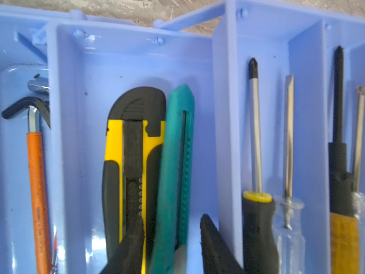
From the fingertips, how would one move along the gripper's axes to arrive at the dark hex key at column 20, row 108? 14.7 centimetres to the left / 4.2 centimetres up / 8.8 centimetres forward.
What forward distance along the gripper's axis separates the fingertips from the teal knife at column 178, row 148? Roughly 2.3 centimetres.
How would the gripper need to translate, in its own coordinates, for its tips to touch the yellow-black knife at column 132, row 134? 2.2 centimetres to the left / 4.5 centimetres up / 2.4 centimetres forward.
How much left-right adjustment before the fingers are lined up with the teal knife at column 178, row 148? 0.6 centimetres to the right.
Compute the up-down displacement of the teal knife at column 178, row 148 from the gripper's pointing axis in the tool frame. 3.6 centimetres up.
